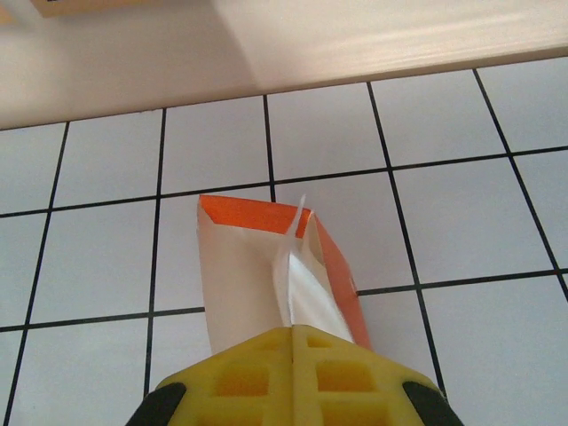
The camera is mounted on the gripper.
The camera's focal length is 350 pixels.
Q1. Tell me how far into the scene the spot at (x=303, y=155) sits, measured from the camera.
A1. approx. 0.307 meters

Q2. Where along the depth axis is the spot at (x=208, y=411), counting from the camera?
A2. approx. 0.057 meters

Q3. What's the spatial distance between the spot at (x=491, y=311) and the spot at (x=104, y=44)?
A3. approx. 0.358 meters

Q4. camera to the spot at (x=358, y=185) distance pls
A4. approx. 0.291 meters

Q5. How much distance separates the camera from the spot at (x=491, y=311)?
A5. approx. 0.243 meters

Q6. How far is the spot at (x=104, y=44) from where the picture was taken?
A6. approx. 0.281 meters

Q7. is the camera less than 0.6 meters away from the spot at (x=125, y=401)
True or false?
A7. true

